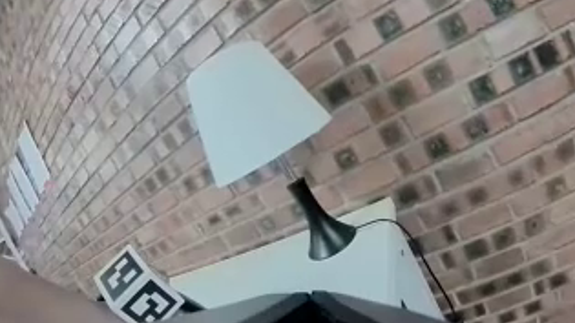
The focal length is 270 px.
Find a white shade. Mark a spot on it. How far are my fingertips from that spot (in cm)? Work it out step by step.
Where the fingertips would meet: at (292, 287), depth ≈ 10.7 cm
White shade: at (252, 108), depth ≈ 35.7 cm
Forward = object depth − fingertip depth = 35.7 − 10.7 = 25.0 cm
Right of the fingertips ≈ -6.8 cm
Down from the fingertips ≈ -12.0 cm
Total distance = √(forward² + right² + down²) = √(25.0² + (-6.8)² + (-12.0)²) = 28.6 cm
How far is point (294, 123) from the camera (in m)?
0.361
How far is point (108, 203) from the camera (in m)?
0.842
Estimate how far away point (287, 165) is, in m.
0.467
